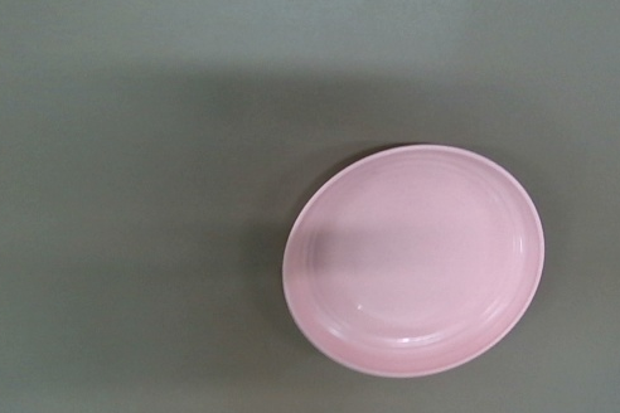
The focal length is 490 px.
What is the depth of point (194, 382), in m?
0.429
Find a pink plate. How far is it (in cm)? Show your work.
Location: (412, 265)
Opposite edges: (295, 320), (530, 202)
Span in the image = sqrt((530 - 295)**2 + (320 - 202)**2) = 263 px
True span ~ 19.5 cm
Depth = focal length * true span / span in the image = 490 * 19.5 / 263 = 36.3 cm
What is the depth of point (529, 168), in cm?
36.1
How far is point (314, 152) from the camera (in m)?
0.343
